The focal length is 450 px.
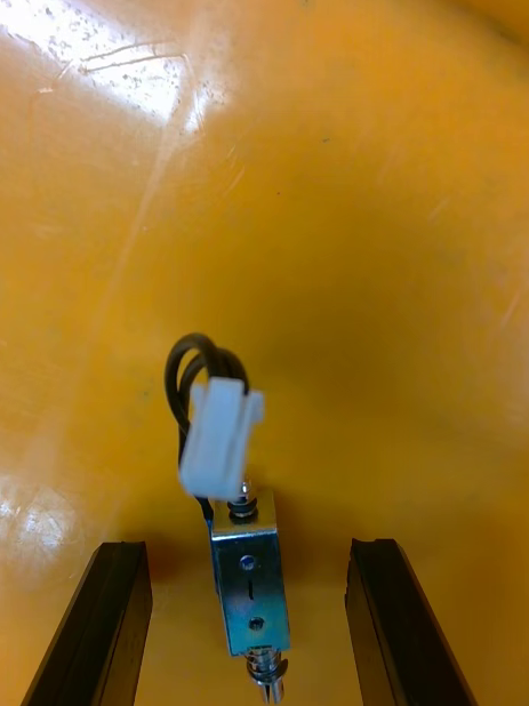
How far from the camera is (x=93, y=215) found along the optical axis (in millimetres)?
82

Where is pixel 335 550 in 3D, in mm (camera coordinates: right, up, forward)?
(17, -47, 109)

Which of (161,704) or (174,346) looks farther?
(161,704)

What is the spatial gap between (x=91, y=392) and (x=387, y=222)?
69mm

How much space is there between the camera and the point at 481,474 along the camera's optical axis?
105 mm

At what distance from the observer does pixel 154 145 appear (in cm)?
8.0

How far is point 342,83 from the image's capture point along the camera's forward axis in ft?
0.26

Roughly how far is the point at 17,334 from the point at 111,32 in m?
0.06

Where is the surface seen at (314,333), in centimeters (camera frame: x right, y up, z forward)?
(1.0, 0.4, 9.2)

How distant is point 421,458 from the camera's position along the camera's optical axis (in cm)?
10.3

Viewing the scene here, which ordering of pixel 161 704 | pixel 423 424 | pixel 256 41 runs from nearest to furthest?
pixel 256 41 → pixel 423 424 → pixel 161 704

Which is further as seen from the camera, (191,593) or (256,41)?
(191,593)

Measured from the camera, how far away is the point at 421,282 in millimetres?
91

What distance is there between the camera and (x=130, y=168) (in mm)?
81

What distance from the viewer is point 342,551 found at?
10.9 centimetres

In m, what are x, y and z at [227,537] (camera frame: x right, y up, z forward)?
(-0.007, -0.036, 0.088)

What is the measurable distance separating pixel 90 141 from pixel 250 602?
94 millimetres

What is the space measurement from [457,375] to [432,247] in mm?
28

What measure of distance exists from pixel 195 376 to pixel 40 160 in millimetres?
50

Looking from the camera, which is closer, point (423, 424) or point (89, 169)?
point (89, 169)

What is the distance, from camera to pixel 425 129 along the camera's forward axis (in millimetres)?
82

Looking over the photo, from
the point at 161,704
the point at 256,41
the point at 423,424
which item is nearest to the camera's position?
the point at 256,41

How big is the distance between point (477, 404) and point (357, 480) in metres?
0.03
